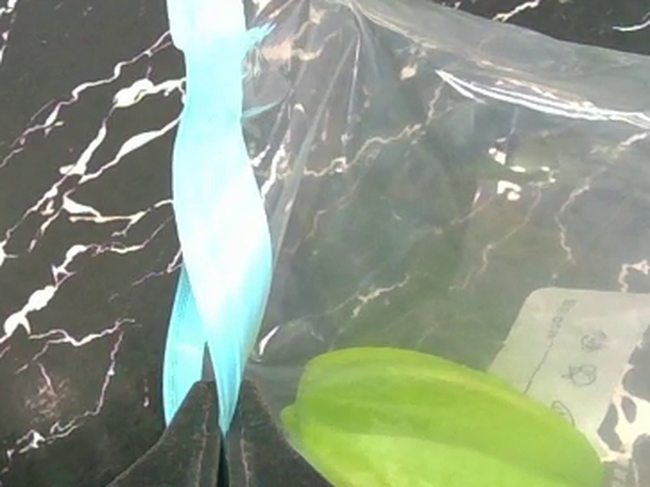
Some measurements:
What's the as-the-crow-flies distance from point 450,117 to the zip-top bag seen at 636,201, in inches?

3.2

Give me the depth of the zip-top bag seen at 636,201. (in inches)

12.6

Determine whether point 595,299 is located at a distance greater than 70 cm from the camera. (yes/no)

No

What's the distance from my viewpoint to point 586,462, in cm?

28.1

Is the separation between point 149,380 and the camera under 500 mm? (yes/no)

Yes

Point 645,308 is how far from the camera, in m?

0.307

